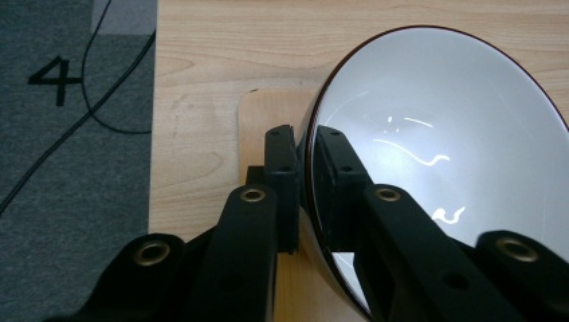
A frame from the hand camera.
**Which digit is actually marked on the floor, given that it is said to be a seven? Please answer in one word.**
Four

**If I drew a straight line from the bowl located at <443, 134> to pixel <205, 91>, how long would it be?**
Between the bowl located at <443, 134> and pixel <205, 91>, the distance is 14.6cm.

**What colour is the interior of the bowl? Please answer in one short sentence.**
The interior of the bowl is white.

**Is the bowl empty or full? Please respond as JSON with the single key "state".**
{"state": "empty"}

